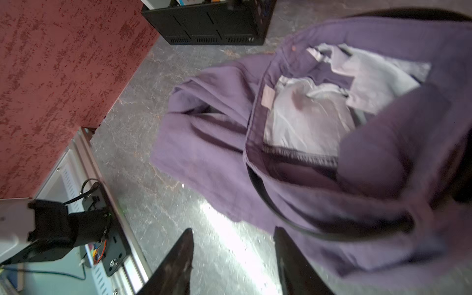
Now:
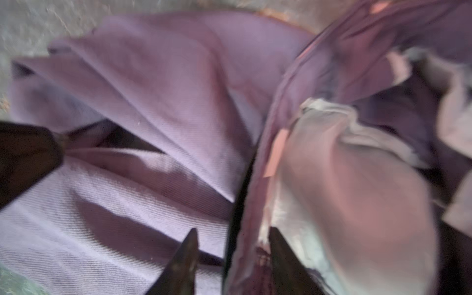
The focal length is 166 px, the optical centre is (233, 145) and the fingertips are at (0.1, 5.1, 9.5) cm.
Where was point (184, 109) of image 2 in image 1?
[230, 90]
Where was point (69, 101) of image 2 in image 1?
[188, 99]
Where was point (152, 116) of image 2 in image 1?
[218, 95]
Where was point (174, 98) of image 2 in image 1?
[226, 88]
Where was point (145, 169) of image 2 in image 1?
[215, 119]
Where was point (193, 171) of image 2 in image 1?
[234, 119]
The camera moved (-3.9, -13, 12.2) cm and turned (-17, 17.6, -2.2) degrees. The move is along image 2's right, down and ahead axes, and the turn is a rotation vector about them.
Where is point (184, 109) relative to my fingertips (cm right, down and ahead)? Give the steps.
In image 1: (230, 90)
Lens distortion: small, but non-square pixels can throw off triangulation
Estimated depth ≈ 12.3 cm
Right of the camera ≈ -3.6 cm
Down from the camera ≈ -2.5 cm
Offset = (right, down, depth) - fingertips = (-3.6, -2.5, 12.3) - (0.1, 5.1, 9.5) = (-3.7, -7.6, 2.8) cm
If I closed now, would that point be between the fingertips? no
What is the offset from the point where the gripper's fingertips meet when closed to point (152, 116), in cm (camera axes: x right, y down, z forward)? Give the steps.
In image 1: (218, 95)
Lens distortion: small, but non-square pixels can throw off triangulation
Estimated depth ≈ 12.0 cm
Right of the camera ≈ -5.9 cm
Down from the camera ≈ -1.9 cm
Offset = (right, down, depth) - fingertips = (-5.9, -1.9, 12.0) - (0.1, 5.1, 9.5) = (-6.0, -7.0, 2.5) cm
If I closed now, would that point be between the fingertips? no
